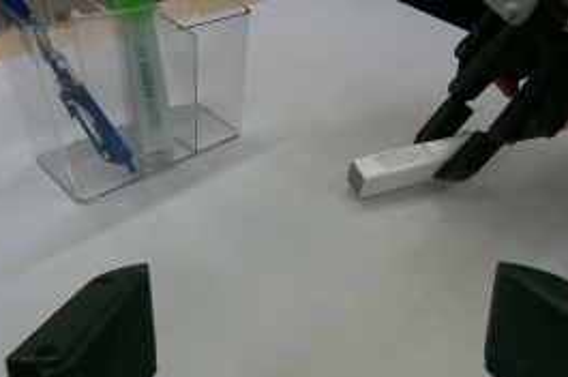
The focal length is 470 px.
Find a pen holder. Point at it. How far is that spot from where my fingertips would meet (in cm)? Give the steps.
Where the fingertips would meet: at (324, 288), depth ≈ 11.4 cm
Pen holder: at (125, 76), depth ≈ 23.8 cm
Ahead = object depth − fingertip depth = 23.8 − 11.4 = 12.4 cm
Right of the fingertips ≈ -9.1 cm
Down from the fingertips ≈ -10.1 cm
Total distance = √(ahead² + right² + down²) = √(12.4² + (-9.1)² + (-10.1)²) = 18.4 cm
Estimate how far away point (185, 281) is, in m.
0.24
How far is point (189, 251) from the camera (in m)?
0.26
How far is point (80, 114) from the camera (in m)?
0.23
